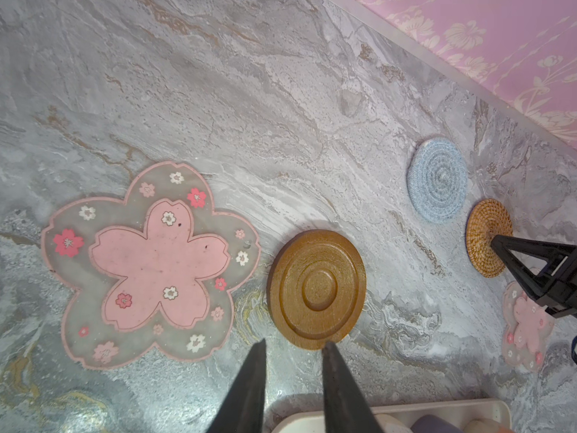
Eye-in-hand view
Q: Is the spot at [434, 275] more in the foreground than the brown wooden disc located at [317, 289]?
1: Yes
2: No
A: 2: No
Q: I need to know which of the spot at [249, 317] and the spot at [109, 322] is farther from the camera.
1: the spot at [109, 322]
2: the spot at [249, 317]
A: 2: the spot at [249, 317]
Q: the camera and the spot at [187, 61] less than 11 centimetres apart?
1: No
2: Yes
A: 1: No
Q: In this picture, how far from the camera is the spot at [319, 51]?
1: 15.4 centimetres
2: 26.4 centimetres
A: 2: 26.4 centimetres
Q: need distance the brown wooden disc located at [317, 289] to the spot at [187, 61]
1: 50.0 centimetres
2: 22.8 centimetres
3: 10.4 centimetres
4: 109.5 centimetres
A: 2: 22.8 centimetres
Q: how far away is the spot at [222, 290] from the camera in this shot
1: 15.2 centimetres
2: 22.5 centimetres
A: 2: 22.5 centimetres
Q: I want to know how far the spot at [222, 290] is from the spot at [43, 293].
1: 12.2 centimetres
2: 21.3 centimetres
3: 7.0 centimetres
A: 1: 12.2 centimetres
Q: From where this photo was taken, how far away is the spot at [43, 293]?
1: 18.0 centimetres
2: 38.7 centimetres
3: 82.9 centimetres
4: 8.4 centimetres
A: 1: 18.0 centimetres
